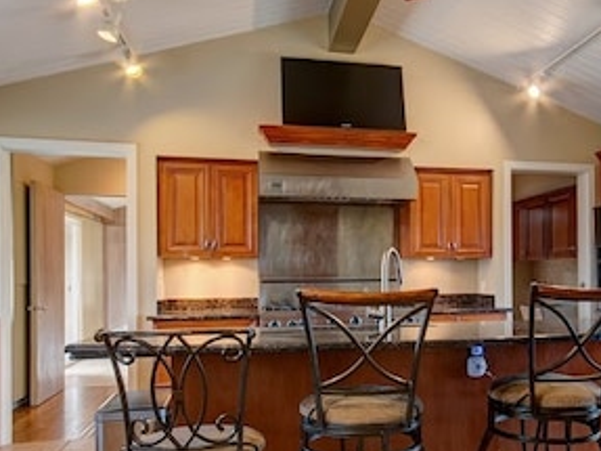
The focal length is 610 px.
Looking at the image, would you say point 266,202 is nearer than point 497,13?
No

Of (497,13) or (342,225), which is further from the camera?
(342,225)

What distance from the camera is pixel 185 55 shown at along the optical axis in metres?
5.29

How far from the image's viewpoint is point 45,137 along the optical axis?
502 cm

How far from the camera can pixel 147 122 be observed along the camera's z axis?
17.1 ft

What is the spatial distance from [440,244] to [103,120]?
9.51ft

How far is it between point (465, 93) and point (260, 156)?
194cm

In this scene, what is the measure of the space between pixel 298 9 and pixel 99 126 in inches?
71.6

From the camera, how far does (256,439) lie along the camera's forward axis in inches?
84.7

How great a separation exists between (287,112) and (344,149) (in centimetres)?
54

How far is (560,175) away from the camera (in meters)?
5.98

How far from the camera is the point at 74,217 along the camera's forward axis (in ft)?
29.7

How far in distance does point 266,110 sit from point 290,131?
46 centimetres

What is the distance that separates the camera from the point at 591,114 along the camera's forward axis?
5385mm

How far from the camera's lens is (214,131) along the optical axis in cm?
524

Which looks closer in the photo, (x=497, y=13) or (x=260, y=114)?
(x=497, y=13)

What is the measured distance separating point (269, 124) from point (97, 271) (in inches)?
225

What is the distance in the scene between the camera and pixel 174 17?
15.5ft

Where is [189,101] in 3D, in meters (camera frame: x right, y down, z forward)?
(-0.85, -0.98, 5.25)

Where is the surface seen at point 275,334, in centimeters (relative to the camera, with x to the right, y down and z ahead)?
(-10, 49, 277)

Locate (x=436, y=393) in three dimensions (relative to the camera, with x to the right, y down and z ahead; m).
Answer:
(0.63, 0.77, 2.69)
